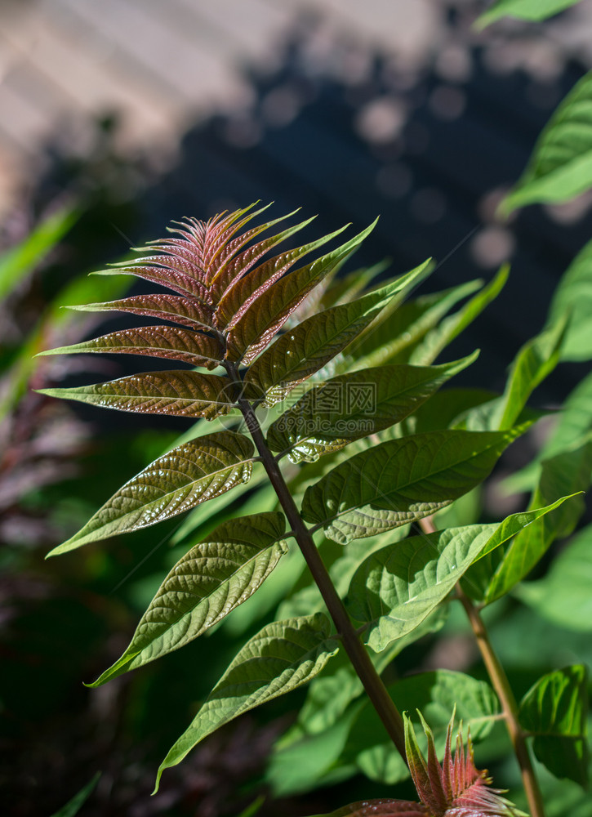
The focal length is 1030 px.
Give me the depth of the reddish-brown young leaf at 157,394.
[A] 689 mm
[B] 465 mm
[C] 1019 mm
[B] 465 mm
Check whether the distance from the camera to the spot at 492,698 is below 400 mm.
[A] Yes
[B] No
[B] No
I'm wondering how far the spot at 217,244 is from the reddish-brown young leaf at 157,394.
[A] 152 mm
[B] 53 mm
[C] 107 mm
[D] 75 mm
[D] 75 mm
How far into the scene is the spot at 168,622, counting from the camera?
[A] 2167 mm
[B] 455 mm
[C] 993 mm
[B] 455 mm
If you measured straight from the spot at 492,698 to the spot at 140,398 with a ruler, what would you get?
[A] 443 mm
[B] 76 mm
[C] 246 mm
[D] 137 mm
[C] 246 mm
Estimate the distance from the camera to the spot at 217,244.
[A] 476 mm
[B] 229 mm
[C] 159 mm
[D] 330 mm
[A] 476 mm
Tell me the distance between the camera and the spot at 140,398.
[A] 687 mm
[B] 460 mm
[B] 460 mm
